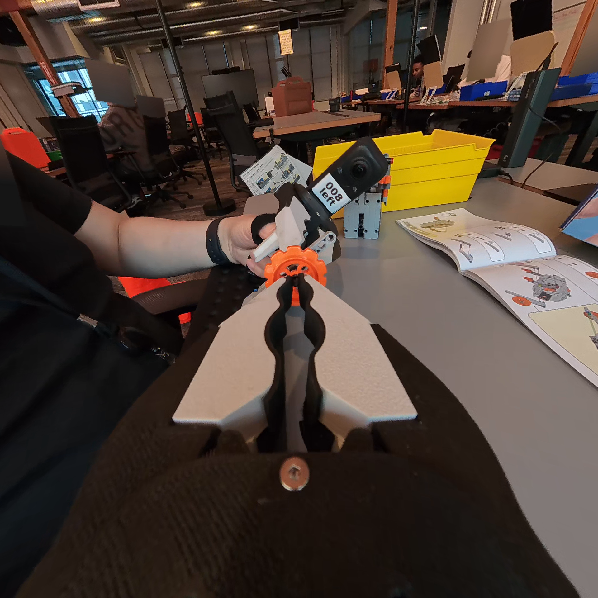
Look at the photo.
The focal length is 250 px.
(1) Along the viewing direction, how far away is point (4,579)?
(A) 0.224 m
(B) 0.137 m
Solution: B
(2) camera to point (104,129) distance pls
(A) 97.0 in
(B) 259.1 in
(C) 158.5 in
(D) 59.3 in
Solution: A
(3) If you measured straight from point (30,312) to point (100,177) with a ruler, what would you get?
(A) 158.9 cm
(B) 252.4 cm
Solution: B
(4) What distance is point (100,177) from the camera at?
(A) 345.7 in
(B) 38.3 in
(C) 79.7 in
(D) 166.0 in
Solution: C
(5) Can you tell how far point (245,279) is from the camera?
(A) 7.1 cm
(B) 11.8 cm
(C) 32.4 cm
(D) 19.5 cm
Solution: C
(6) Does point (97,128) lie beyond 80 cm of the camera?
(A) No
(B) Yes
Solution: B
